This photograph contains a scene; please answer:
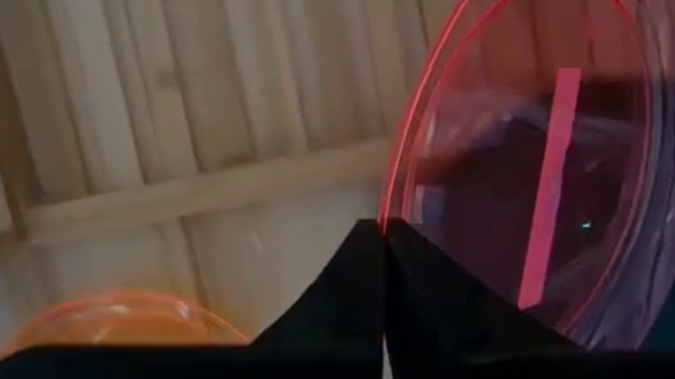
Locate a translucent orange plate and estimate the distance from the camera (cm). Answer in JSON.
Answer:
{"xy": [118, 319], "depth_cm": 26.1}

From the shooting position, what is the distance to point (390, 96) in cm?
25.1

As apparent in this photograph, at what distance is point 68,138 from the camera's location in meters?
0.241

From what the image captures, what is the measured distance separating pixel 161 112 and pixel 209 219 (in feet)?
0.183

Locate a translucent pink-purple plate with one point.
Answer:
(580, 119)

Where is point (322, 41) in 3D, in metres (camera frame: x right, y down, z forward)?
(-0.007, -0.070, 0.244)

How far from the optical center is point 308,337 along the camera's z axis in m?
0.062

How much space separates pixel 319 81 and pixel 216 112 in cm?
5.1

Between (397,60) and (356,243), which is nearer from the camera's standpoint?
(356,243)

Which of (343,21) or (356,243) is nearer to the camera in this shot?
(356,243)

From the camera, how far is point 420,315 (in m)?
0.074

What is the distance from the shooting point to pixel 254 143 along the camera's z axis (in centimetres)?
25.0

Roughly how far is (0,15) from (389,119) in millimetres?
184

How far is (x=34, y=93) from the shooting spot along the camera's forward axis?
23.7 cm

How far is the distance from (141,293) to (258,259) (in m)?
0.059

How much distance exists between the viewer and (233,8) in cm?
23.8

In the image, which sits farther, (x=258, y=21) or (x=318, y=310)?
(x=258, y=21)

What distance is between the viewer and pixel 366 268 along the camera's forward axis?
0.082 metres

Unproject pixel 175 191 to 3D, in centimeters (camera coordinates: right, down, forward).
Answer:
(-7.6, 0.1, 24.6)
